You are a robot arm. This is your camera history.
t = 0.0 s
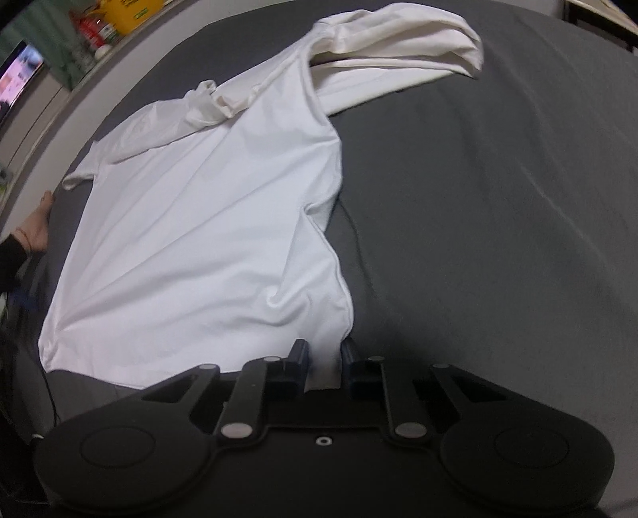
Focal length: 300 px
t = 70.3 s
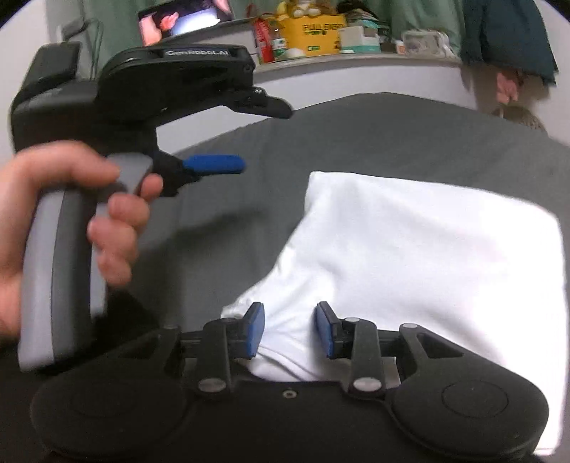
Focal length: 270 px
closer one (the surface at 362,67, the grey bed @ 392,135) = grey bed @ 392,135
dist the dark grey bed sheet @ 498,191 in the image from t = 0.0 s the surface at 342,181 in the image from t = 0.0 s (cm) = 10.3
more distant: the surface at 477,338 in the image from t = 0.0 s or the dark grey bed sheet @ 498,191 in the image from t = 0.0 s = dark grey bed sheet @ 498,191 in the image from t = 0.0 s
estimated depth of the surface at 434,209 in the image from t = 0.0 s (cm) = 16.7
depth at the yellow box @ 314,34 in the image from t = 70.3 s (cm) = 81.9
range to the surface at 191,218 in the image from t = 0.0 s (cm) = 22.2
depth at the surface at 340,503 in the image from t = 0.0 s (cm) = 4.0
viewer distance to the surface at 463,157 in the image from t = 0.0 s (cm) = 17.3
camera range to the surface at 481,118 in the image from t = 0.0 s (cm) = 17.8
